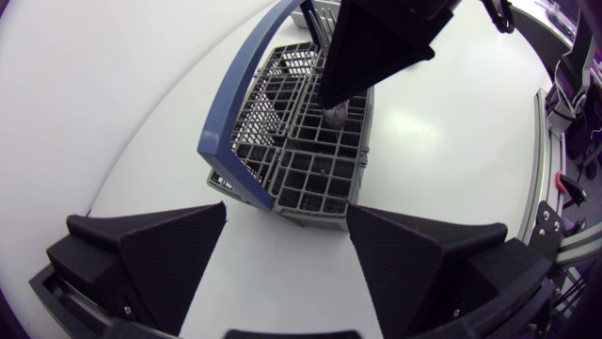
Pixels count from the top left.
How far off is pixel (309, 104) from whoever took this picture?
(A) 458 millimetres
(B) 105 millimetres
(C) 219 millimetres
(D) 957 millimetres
(C) 219 millimetres

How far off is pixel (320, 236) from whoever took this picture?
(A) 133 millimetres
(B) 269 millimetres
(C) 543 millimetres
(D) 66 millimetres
(B) 269 millimetres

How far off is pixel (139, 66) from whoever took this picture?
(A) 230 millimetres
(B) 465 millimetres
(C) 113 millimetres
(B) 465 millimetres

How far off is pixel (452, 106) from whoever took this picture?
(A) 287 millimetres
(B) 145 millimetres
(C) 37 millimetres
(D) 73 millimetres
(A) 287 millimetres

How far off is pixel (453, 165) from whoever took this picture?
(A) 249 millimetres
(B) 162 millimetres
(A) 249 millimetres

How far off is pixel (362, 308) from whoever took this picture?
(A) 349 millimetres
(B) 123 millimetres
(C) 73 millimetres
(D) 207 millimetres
(D) 207 millimetres

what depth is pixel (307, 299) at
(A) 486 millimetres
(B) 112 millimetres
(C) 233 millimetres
(C) 233 millimetres

